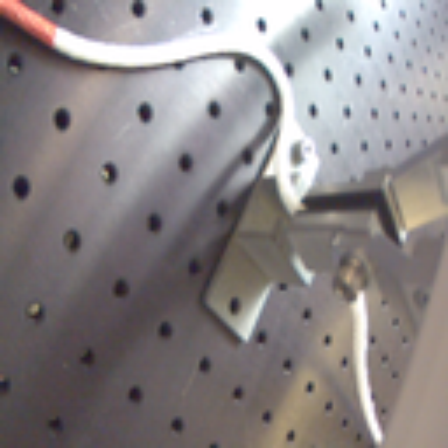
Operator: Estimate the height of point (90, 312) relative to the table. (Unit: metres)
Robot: about 0.000 meters
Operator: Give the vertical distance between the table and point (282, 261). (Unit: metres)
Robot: about 0.022 meters
